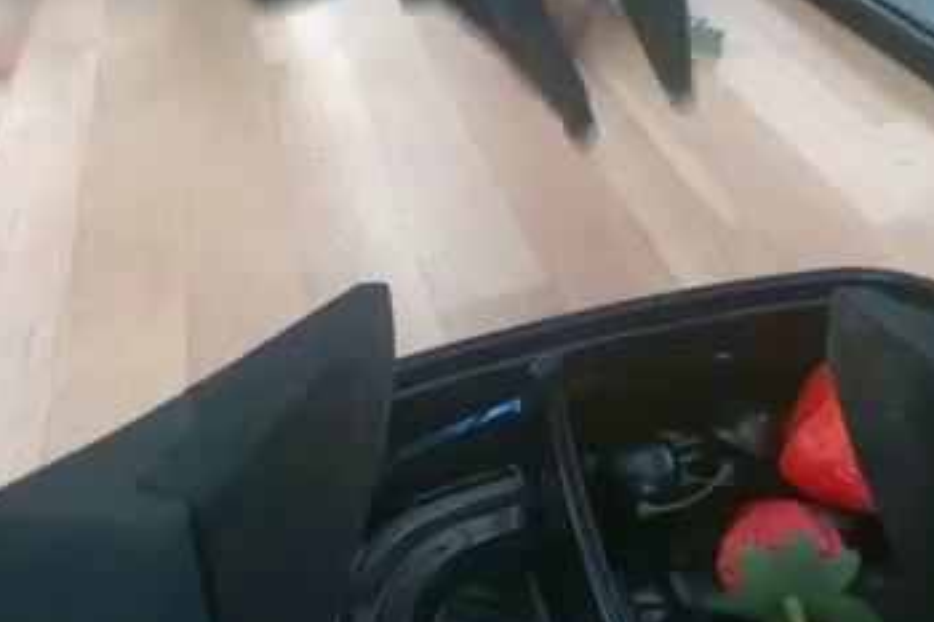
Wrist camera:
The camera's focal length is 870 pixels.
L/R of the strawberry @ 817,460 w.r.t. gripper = right
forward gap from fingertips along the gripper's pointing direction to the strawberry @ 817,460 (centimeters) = 11
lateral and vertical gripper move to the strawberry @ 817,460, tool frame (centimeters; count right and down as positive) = 7, 10
